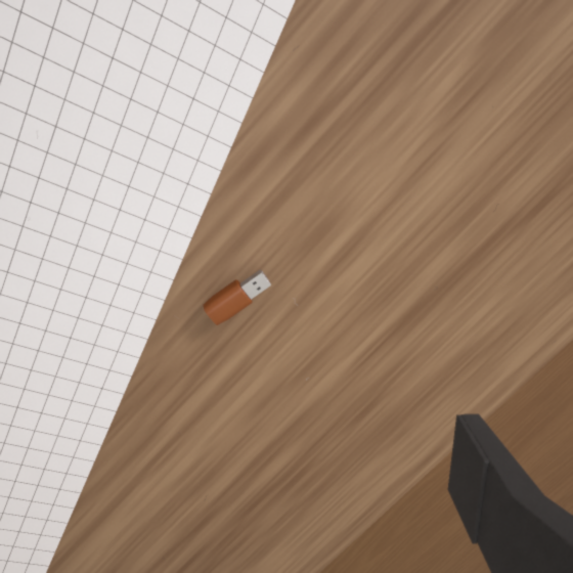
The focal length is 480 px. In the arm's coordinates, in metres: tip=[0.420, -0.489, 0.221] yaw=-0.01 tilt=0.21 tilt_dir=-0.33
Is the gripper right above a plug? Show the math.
Plug: pixel (234, 297)
Where the gripper would land: (194, 268)
Gap right in the picture ≈ 0.017 m
Gap up in the picture ≈ -0.011 m
Picture right, in the arm's axes = (cos(yaw), sin(yaw)) = (cos(-0.01), sin(-0.01)) = (1.000, -0.010)
Picture up, in the arm's axes = (-sin(yaw), cos(yaw)) = (0.010, 1.000)
Move = gap right · picture right + gap up · picture up = 0.017 · (1.000, -0.010) + (-0.011) · (0.010, 1.000) = (0.017, -0.011) m
Target = tip + move = (0.420, -0.489) + (0.017, -0.011) = (0.437, -0.500) m
Distance to move = √(0.017² + (-0.011)²) = 0.02025 m
Lined up (within 0.02 m)? 0.02025 ≥ 0.02, so no
